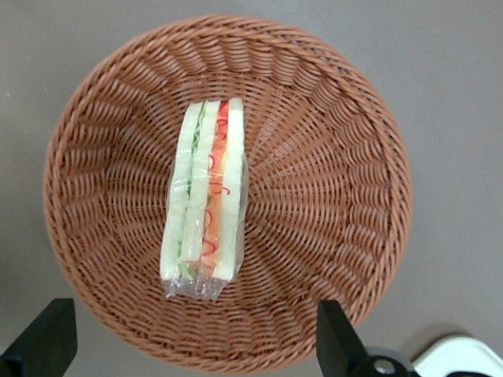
My fingers reach the basket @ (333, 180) once I move 10.3 cm right, 1.5 cm up and 19.9 cm forward.
Looking down the gripper's axis, the fingertips are behind the sandwich by 11.8 cm.
